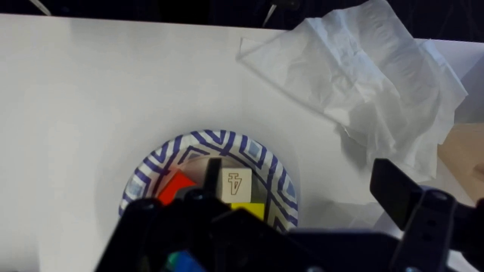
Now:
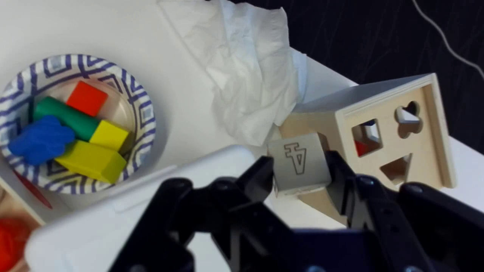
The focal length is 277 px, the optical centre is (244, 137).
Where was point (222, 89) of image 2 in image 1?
[348, 125]
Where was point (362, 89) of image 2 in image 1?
out of view
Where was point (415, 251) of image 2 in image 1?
on the gripper
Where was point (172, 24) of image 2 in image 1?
[265, 77]
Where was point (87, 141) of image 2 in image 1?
hidden
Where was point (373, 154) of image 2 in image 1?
out of view
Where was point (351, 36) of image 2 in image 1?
out of view
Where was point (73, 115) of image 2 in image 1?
hidden
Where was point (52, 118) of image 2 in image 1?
hidden
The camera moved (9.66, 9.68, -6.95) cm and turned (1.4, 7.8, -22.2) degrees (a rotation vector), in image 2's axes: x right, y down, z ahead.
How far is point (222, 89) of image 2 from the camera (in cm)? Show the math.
Same point in image 1: (348, 125)
Lens distortion: small
Corrected for the turn = (348, 125) rotated by (-1.4, -7.8, 22.2) degrees = (303, 164)
Shift in x = 303 − 222 = 81 px
Pixels from centre = 303 − 244 = 59 px
Depth = (focal length × move right − pixels from centre × move ahead) / shift = (277 × 9.66 − 59 × (-6.95)) / 81 = (2675.82 − (-410.05)) / 81 = 3085.87 / 81 = 38.1 cm
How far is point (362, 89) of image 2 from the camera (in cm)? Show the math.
Same point in image 1: out of view, so can't triangulate
Depth ≈ 36.7 cm
